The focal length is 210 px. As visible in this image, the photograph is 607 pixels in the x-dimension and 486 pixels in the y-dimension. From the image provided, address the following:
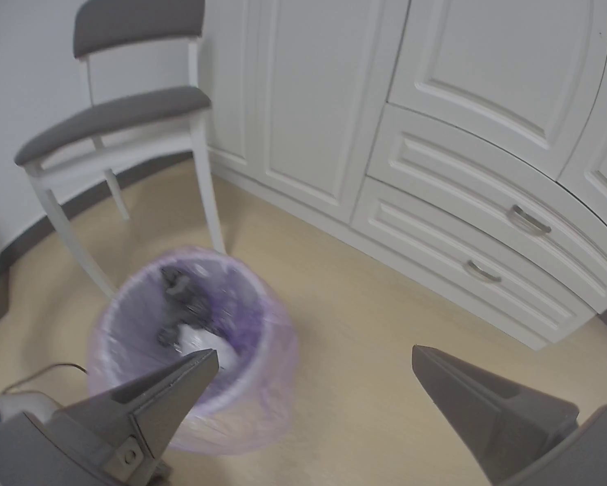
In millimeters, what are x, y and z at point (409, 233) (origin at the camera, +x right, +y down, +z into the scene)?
(288, -26, 534)

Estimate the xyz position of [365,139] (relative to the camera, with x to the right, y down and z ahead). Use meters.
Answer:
(0.148, -0.251, 0.469)

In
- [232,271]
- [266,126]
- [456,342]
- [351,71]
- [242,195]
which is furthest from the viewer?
[242,195]

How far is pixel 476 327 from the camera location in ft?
1.642

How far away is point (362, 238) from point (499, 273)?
0.404 m

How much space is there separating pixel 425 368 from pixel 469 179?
460 millimetres

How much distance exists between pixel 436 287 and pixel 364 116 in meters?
0.522

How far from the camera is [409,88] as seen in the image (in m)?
0.347

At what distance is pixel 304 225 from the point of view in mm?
761

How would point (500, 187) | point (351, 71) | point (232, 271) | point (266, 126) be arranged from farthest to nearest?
point (266, 126)
point (351, 71)
point (500, 187)
point (232, 271)

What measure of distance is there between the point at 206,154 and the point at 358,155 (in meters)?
0.356

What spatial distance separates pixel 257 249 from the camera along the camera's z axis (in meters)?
0.660

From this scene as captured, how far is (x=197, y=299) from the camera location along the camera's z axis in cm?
29.3

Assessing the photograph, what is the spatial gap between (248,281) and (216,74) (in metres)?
0.768

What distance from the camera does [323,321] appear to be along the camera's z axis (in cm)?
50.6

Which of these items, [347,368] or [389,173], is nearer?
[347,368]

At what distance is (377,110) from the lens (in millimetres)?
414

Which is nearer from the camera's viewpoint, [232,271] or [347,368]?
[232,271]

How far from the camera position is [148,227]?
0.676 meters

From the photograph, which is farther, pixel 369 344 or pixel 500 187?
pixel 369 344

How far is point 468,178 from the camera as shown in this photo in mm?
369

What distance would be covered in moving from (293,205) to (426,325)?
0.582 m

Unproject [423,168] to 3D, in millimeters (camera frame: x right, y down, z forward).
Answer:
(270, -168, 421)
